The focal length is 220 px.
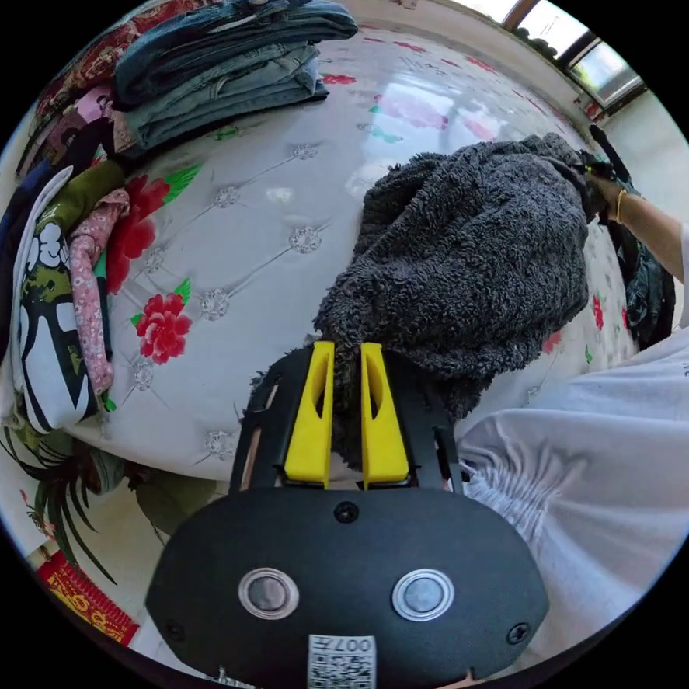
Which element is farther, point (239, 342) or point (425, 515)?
point (239, 342)

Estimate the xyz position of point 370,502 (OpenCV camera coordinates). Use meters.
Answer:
(0.006, 0.041, 0.048)

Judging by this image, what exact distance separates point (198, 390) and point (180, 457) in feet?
0.284

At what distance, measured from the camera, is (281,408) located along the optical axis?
81mm

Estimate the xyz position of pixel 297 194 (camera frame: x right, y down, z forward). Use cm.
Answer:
(-5.6, -17.5, 21.9)

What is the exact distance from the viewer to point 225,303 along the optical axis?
0.201m

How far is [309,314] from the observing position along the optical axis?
0.685 ft

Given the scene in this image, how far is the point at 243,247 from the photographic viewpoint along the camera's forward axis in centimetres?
20.7

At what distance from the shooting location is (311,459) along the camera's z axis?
6.5cm

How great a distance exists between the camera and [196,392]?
18.6 cm

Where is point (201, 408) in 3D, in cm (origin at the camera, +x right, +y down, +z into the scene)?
(-14.2, 6.3, 18.5)

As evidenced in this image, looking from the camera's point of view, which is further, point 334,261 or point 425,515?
point 334,261

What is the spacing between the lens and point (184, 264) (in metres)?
0.198

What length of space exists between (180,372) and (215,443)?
7.9 centimetres

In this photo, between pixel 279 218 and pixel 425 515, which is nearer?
pixel 425 515

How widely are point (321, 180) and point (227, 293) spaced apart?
17.4cm

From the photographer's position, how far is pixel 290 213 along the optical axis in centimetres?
21.6

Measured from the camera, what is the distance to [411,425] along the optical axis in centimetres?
7.5

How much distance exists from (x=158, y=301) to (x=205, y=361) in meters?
0.096

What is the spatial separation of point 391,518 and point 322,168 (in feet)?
1.071

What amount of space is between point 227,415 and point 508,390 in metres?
0.323
